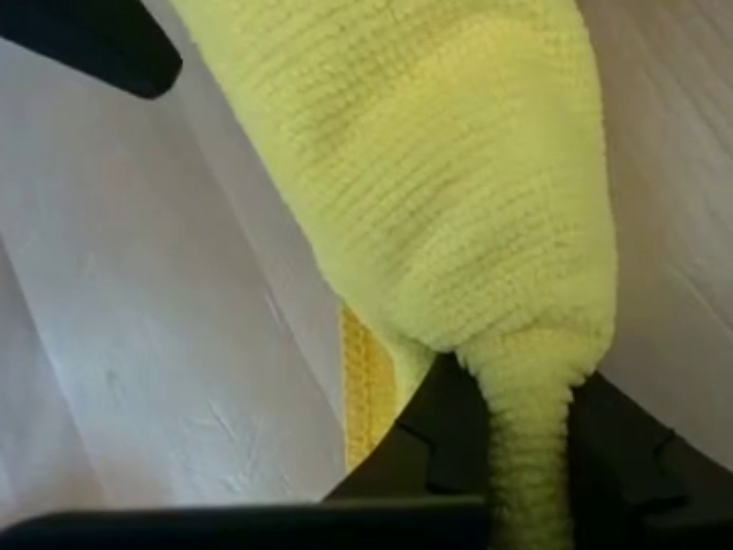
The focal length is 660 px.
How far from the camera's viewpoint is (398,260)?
92mm

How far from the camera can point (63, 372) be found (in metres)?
0.194

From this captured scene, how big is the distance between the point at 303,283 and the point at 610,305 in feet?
0.223

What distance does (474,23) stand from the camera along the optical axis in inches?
3.56

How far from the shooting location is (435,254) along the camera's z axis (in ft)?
0.292

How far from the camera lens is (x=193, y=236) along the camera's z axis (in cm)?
15.6

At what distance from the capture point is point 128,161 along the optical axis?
16.9cm

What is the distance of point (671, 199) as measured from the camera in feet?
0.329

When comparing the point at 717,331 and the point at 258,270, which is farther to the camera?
the point at 258,270

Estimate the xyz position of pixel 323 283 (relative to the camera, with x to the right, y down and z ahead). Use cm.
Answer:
(-0.8, 0.2, 13.4)

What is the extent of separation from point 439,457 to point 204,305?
0.099 m

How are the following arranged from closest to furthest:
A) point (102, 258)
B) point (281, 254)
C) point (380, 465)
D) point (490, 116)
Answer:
point (380, 465) → point (490, 116) → point (281, 254) → point (102, 258)

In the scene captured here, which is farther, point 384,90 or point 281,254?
point 281,254

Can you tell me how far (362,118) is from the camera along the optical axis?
0.093 m

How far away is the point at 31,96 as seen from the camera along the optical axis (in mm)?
194

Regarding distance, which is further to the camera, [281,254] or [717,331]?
[281,254]

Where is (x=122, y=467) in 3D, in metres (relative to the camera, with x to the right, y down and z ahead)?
(-0.061, 0.050, 0.179)

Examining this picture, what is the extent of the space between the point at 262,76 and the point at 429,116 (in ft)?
0.080

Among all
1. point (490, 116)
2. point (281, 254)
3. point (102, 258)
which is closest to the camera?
point (490, 116)

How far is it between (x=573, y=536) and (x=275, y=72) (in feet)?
0.237

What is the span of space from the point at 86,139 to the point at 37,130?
0.076 ft

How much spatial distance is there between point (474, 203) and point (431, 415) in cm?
2.8

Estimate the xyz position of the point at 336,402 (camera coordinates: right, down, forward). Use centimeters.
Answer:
(-0.6, 2.6, 13.4)
